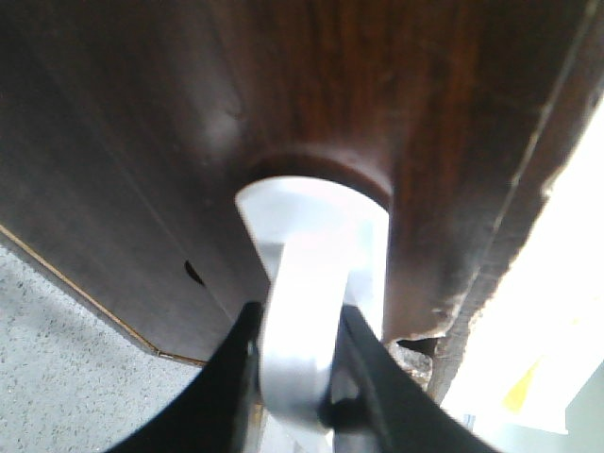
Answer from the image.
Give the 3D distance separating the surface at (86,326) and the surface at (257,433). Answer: about 23.5 centimetres
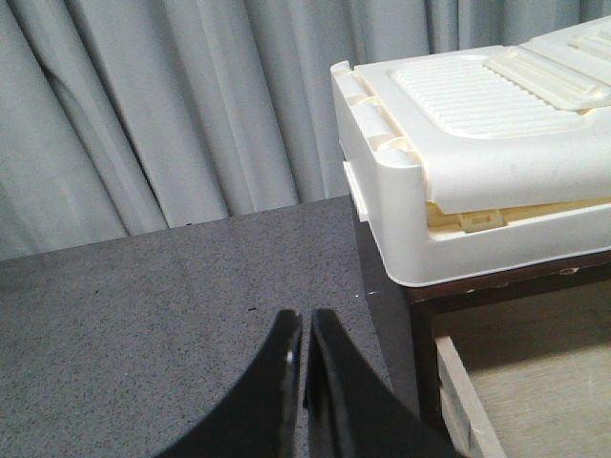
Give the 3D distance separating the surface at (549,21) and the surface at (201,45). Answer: about 49.7 centimetres
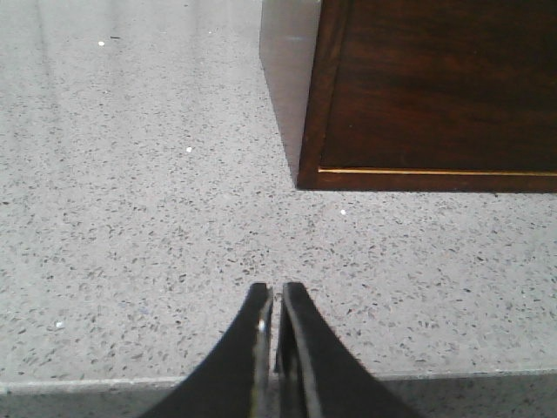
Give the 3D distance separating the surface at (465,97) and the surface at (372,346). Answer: about 14.1 centimetres
